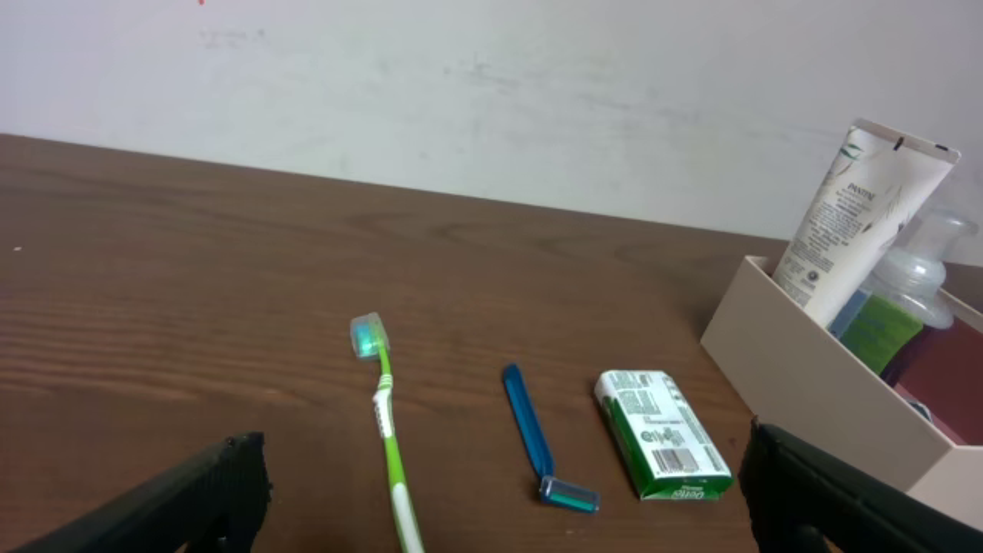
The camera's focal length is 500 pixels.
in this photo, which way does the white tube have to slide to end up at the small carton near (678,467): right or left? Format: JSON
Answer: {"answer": "left"}
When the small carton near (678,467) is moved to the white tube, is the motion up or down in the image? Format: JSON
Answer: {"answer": "up"}
